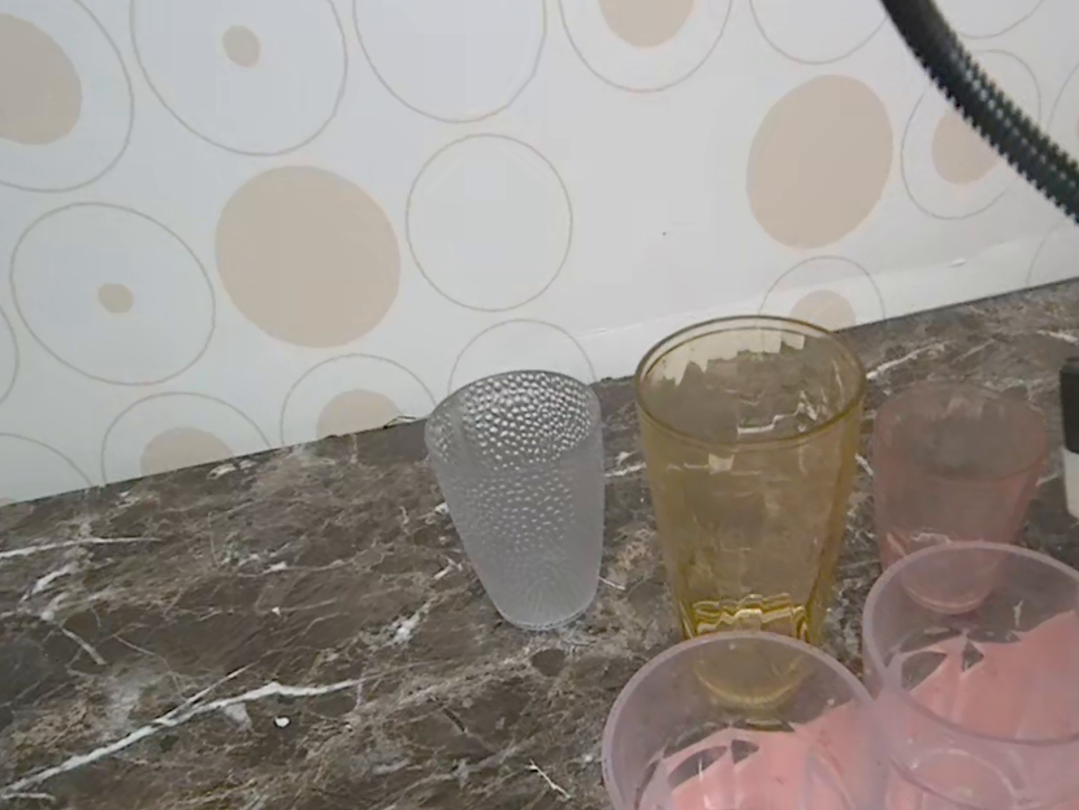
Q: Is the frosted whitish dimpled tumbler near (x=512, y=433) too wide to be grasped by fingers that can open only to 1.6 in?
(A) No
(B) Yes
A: B
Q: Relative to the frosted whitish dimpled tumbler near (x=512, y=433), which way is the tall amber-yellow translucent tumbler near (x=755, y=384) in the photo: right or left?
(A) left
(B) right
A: B
